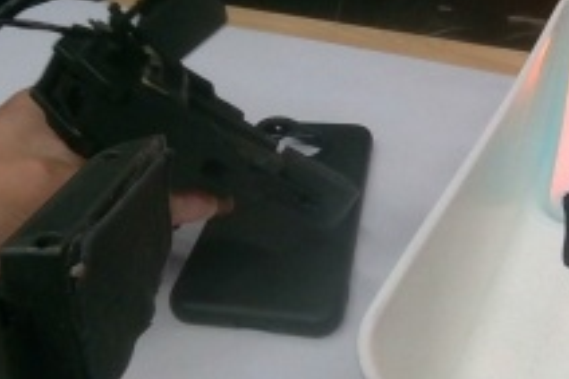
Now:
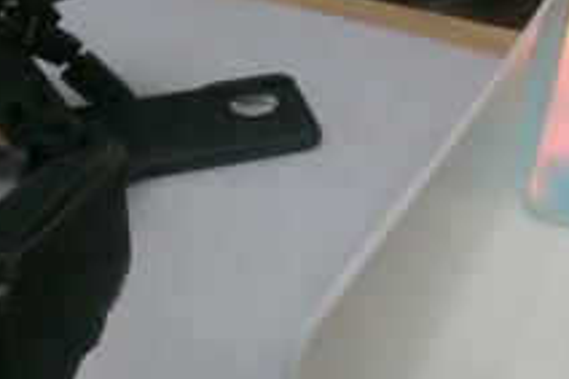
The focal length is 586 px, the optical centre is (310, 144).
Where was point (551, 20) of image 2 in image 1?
[559, 33]
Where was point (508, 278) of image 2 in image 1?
[537, 284]
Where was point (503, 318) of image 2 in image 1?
[535, 323]
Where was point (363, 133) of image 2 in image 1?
[380, 153]
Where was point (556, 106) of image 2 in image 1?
out of view
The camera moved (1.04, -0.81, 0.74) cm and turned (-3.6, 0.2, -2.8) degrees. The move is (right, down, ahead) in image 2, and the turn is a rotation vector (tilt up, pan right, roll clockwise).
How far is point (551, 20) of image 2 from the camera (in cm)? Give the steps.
Match in image 1: (559, 33)
Lens distortion: small
Without the rotation = (559, 33) rotated by (3.6, -0.2, 2.8) degrees = (566, 7)
Disparity in x = 566 - 551 = 15 px
Pixels from centre = 566 - 310 = 256 px
Depth = (focal length * move right - pixels from centre * move ahead) / disparity = (586 * 1.04 - 256 * 0.74) / 15 = (609.44 - 189.44) / 15 = 420 / 15 = 28.0 cm
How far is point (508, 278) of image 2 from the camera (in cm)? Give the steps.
Match in image 1: (537, 284)
Lens distortion: small
Without the rotation = (537, 284) rotated by (3.6, -0.2, 2.8) degrees = (526, 256)
Disparity in y = 256 - 278 = -22 px
Pixels from centre = 256 - 144 = 112 px
Depth = (focal length * move down - pixels from centre * move ahead) / disparity = (586 * (-0.81) - 112 * 0.74) / (-22) = (-474.66 - 82.88) / (-22) = -557.54 / (-22) = 25.3 cm
